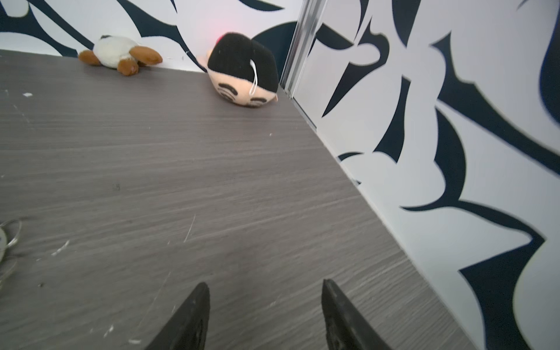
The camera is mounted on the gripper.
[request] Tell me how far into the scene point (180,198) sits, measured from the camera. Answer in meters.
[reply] Depth: 0.207 meters.
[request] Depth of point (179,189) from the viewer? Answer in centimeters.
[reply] Maybe 21.4 centimeters.
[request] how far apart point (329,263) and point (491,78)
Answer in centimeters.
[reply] I'd say 25.8 centimeters.
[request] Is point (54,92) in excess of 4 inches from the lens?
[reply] yes
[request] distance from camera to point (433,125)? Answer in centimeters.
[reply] The depth is 26.3 centimeters.
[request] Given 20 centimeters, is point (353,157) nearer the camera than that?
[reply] no
